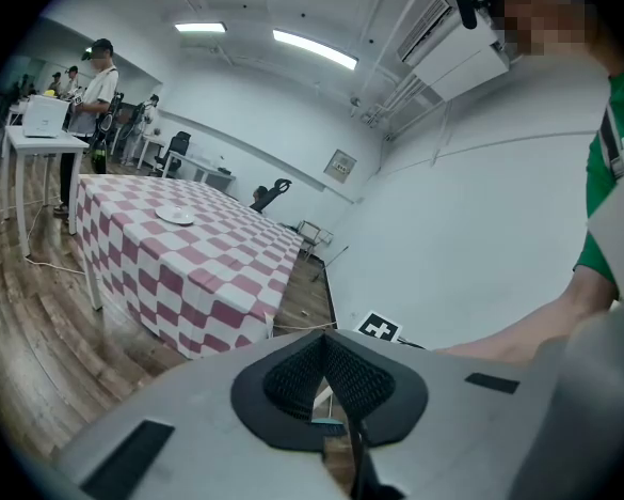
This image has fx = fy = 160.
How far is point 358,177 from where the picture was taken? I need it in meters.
about 2.970 meters
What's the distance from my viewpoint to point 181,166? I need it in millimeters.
about 2820 millimeters
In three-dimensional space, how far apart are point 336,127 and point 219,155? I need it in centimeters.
about 223.3 centimeters
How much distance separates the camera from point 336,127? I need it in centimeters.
about 268.7 centimeters
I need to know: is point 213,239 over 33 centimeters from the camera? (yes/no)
yes
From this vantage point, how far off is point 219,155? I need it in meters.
about 2.424 meters
